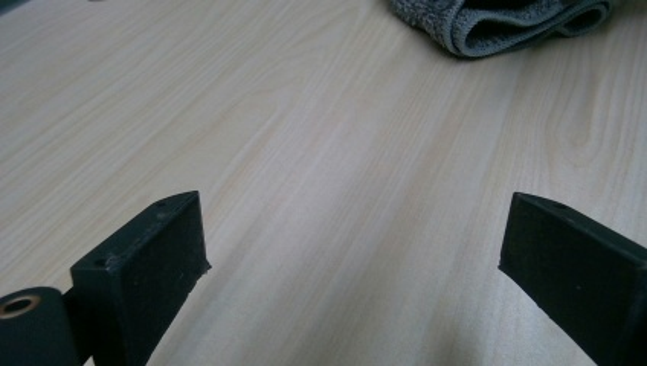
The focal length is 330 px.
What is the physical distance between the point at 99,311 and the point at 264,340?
80mm

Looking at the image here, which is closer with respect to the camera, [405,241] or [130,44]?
[405,241]

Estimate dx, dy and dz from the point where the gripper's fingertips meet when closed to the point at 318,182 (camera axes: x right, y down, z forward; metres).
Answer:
(-0.012, -0.008, 0.055)

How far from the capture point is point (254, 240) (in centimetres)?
15.4

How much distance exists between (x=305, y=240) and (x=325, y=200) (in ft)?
0.074

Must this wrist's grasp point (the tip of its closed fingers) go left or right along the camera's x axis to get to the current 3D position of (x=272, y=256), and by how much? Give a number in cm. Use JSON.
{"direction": "left", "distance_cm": 3.2}

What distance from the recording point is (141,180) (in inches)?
7.34

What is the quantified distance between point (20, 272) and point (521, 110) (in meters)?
0.269

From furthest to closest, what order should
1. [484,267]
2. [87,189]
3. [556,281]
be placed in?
[87,189]
[484,267]
[556,281]

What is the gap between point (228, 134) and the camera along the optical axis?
0.651 feet

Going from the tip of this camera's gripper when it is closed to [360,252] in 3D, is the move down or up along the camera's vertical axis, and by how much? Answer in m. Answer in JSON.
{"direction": "down", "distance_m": 0.023}

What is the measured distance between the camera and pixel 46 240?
171mm

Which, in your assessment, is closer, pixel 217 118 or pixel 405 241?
pixel 405 241

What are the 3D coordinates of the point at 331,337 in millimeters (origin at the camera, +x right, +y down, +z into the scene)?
(3, 59, 125)

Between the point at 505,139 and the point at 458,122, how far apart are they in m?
0.025

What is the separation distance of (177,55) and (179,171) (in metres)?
0.123

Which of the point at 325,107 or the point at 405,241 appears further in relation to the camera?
the point at 325,107

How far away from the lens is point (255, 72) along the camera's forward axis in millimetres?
232

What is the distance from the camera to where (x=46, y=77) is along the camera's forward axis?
0.268 metres

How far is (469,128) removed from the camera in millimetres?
176

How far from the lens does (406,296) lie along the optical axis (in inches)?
5.14

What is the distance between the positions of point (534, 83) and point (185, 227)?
0.201 meters

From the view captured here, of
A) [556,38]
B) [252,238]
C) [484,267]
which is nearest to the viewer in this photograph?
[484,267]

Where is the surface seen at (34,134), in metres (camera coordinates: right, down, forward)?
(-0.198, -0.033, 0.225)

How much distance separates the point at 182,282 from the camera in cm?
8.1

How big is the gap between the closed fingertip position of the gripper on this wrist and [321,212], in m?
0.046

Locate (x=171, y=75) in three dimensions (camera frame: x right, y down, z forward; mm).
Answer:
(-112, -80, 244)
